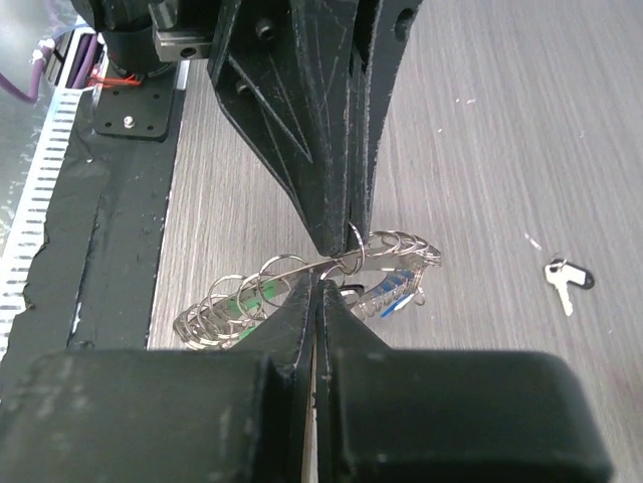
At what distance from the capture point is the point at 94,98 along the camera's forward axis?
39.8cm

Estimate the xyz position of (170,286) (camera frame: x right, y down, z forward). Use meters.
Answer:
(-0.133, 0.039, 0.342)

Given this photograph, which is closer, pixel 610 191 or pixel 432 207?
pixel 432 207

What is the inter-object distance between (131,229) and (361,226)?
0.28 meters

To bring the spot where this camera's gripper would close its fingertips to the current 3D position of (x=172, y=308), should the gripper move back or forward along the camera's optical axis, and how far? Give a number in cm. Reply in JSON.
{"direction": "forward", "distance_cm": 18.5}

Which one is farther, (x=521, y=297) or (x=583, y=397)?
(x=521, y=297)

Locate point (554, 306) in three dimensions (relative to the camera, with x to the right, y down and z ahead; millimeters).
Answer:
(228, 65, 385)

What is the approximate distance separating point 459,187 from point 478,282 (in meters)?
0.10

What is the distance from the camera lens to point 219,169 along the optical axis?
0.39m

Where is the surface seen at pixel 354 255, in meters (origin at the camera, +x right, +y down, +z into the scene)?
(0.012, 0.006, 0.156)

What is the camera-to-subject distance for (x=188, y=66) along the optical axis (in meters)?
0.43

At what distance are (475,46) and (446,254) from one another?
301 mm

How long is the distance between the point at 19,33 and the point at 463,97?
0.50 metres

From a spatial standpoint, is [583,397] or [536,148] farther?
[536,148]

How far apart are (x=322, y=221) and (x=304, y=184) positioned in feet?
0.05

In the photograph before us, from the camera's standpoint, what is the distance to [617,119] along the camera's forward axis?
495 millimetres

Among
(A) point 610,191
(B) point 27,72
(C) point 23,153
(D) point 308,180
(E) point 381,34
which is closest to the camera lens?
(E) point 381,34

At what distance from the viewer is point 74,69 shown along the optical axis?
413 mm

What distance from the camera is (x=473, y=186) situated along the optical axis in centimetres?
42.5

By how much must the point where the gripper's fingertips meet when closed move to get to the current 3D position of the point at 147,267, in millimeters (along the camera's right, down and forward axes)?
(-152, 5, 195)

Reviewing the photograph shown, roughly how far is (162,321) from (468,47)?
48.7 cm

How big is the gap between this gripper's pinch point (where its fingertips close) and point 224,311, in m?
0.04

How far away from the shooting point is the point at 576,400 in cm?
3.2

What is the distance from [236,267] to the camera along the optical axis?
14.01 inches

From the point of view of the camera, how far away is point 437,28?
1.678ft

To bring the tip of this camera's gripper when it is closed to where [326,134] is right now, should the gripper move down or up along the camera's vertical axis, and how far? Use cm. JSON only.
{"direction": "up", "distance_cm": 5.1}

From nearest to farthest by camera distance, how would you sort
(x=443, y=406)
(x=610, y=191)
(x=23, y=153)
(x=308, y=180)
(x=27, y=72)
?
(x=443, y=406)
(x=308, y=180)
(x=23, y=153)
(x=27, y=72)
(x=610, y=191)
